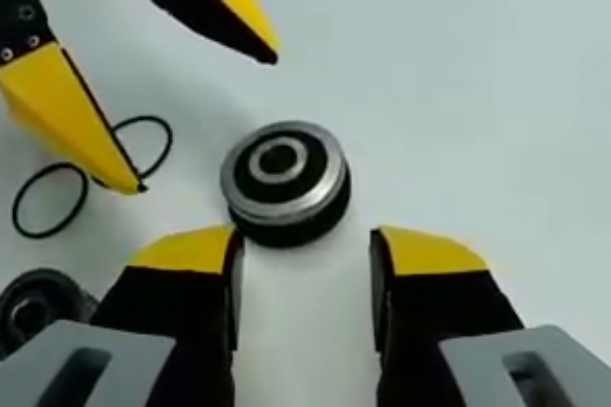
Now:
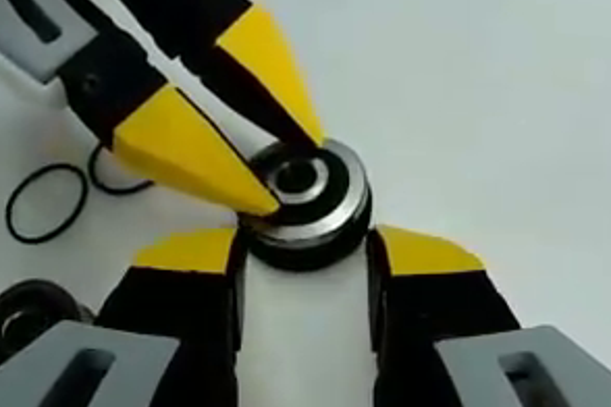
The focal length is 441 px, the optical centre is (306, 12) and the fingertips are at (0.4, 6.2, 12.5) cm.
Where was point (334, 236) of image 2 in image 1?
[316, 211]
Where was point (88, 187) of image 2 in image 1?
[88, 184]
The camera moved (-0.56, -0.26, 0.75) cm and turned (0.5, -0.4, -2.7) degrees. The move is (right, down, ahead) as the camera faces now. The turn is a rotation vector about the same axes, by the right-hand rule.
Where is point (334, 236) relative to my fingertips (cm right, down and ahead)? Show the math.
Same point in image 1: (316, 211)
Lens distortion: too large to triangulate
Estimated depth ~ 11.3 cm
Right of the camera ~ 0.8 cm
Down from the camera ~ 6.3 cm
Offset = (right, down, depth) - fingertips = (0.8, 6.3, 11.3) - (0.4, 6.2, 12.5) = (0.4, 0.1, -1.2) cm
Is that point where the fingertips would close? yes
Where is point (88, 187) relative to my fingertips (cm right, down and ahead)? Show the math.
Same point in image 1: (88, 184)
Lens distortion: too large to triangulate
Estimated depth ~ 15.5 cm
Right of the camera ~ -9.0 cm
Down from the camera ~ 7.2 cm
Offset = (right, down, depth) - fingertips = (-9.0, 7.2, 15.5) - (0.4, 6.2, 12.5) = (-9.4, 1.0, 3.0) cm
Is that point where the fingertips would close? no
